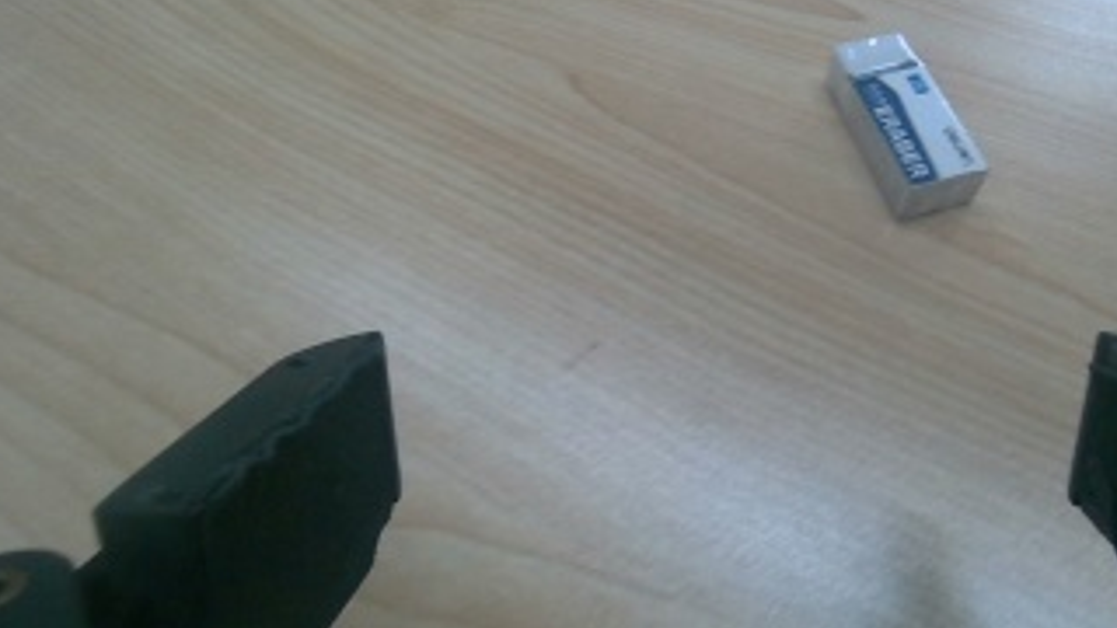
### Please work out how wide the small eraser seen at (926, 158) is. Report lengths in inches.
0.8 inches

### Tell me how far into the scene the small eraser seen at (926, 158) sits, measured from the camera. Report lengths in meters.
0.155 meters

